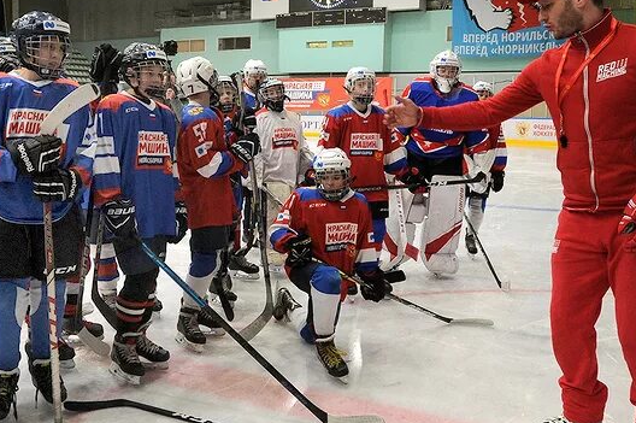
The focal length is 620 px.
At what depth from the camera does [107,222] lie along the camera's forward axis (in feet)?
9.81

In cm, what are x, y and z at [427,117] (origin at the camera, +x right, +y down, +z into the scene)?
(47, -42, 281)

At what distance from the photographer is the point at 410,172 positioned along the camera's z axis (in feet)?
16.7

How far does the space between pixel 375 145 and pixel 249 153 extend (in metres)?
1.09

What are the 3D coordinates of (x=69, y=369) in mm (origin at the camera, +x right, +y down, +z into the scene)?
(-1337, 842, 3233)

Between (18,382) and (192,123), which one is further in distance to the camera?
(192,123)

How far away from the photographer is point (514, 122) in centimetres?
1751

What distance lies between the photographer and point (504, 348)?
3817 mm

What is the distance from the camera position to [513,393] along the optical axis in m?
3.23

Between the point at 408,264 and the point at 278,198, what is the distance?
1958mm

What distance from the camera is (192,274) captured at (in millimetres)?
3750

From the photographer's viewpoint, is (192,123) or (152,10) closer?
(192,123)

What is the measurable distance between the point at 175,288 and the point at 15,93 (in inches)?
99.2

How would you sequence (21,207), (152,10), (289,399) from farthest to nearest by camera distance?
(152,10), (289,399), (21,207)

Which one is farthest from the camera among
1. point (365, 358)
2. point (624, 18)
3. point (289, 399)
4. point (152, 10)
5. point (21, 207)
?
point (152, 10)

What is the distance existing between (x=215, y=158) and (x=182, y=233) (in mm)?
482

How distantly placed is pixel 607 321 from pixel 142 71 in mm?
3408

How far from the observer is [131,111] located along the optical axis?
3.13 metres

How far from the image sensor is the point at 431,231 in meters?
5.31

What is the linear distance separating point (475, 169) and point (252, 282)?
2.21 metres

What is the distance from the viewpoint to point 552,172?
12.7 meters

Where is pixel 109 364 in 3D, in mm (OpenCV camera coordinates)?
(-1149, 832, 3326)

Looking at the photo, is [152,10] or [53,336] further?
[152,10]
